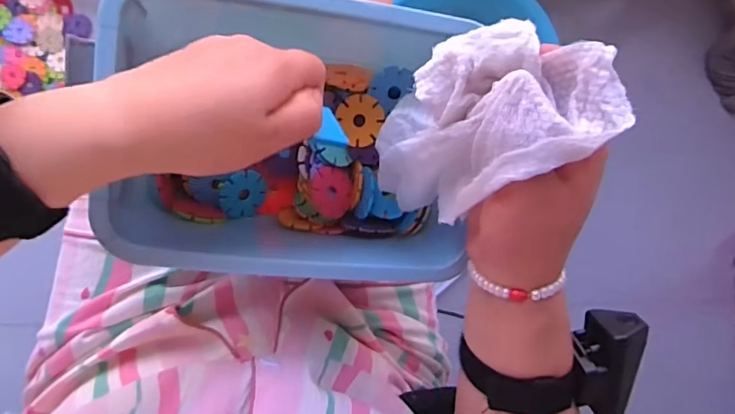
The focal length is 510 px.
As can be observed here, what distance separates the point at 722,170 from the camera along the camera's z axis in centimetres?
123.7

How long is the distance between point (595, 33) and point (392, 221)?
122.3 centimetres

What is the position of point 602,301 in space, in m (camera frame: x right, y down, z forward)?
(0.722, 0.292, 1.590)

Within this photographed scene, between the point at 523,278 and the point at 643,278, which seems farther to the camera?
the point at 643,278

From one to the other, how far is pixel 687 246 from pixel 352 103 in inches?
49.23

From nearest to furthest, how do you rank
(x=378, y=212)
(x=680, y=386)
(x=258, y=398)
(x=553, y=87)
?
1. (x=553, y=87)
2. (x=258, y=398)
3. (x=378, y=212)
4. (x=680, y=386)

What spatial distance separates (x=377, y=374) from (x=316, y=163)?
177 mm

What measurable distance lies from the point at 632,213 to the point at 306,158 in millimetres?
1358

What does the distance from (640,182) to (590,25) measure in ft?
1.492

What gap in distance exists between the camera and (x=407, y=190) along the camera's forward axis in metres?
0.364

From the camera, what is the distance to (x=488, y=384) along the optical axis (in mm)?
321

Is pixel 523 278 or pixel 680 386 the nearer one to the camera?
pixel 523 278

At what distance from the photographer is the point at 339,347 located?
1.344ft

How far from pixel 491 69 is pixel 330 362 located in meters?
0.233

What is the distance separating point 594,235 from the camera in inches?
63.68

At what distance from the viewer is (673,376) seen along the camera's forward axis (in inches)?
54.63

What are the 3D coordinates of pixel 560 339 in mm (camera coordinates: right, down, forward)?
(115, 79, 308)

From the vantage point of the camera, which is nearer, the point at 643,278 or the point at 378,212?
the point at 378,212

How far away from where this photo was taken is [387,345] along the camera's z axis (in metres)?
0.462

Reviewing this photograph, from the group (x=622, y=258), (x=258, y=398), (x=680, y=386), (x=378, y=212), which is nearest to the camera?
(x=258, y=398)

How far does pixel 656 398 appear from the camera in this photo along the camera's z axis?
1.438 meters

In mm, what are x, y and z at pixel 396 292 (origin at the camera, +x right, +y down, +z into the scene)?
(26, 78, 465)

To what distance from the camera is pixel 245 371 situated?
0.331m
